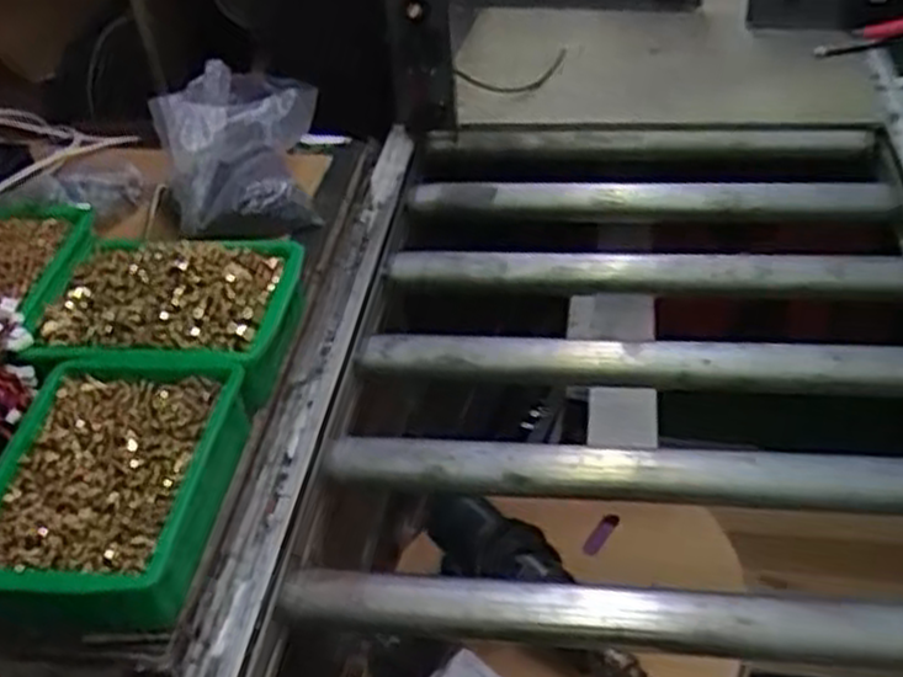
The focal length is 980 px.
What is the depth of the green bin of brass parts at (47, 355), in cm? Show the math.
Opposite edges: (48, 288), (293, 332)
Real size ≈ 24.3 cm
Size in the image = √((293 - 48)² + (332 - 288)²) = 249 px
Depth = focal length · real size / size in the image = 980 · 24.3 / 249 = 95.6 cm
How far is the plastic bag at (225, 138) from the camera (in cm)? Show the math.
Opposite edges: (217, 59), (217, 239)
Real size ≈ 20.5 cm
Size in the image = 239 - 59 = 180 px
Depth = focal length · real size / size in the image = 980 · 20.5 / 180 = 111.6 cm
